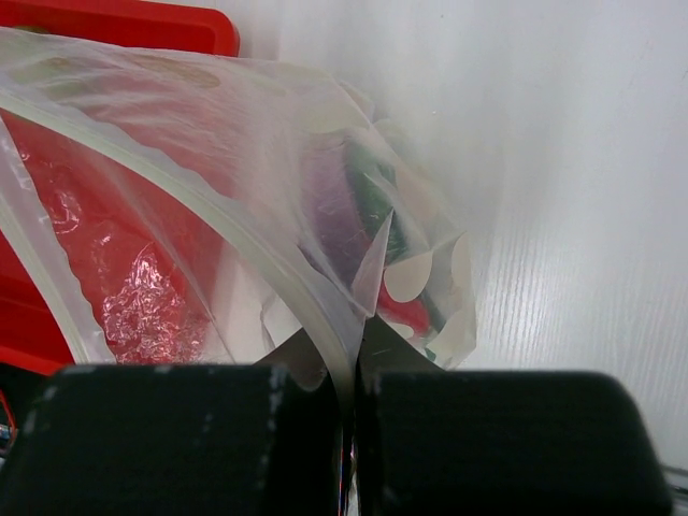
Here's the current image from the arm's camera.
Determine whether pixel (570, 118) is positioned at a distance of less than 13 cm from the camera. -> No
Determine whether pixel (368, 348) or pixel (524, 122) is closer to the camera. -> Pixel (368, 348)
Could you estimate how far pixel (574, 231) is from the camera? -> Roughly 33.0 cm
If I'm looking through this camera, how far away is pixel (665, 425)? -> Roughly 31.2 cm
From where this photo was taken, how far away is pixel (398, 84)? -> Roughly 35.7 cm
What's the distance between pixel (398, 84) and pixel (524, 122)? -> Roughly 10.8 cm
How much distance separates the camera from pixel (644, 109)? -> Roughly 31.9 cm
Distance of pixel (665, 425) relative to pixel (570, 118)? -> Roughly 24.8 cm
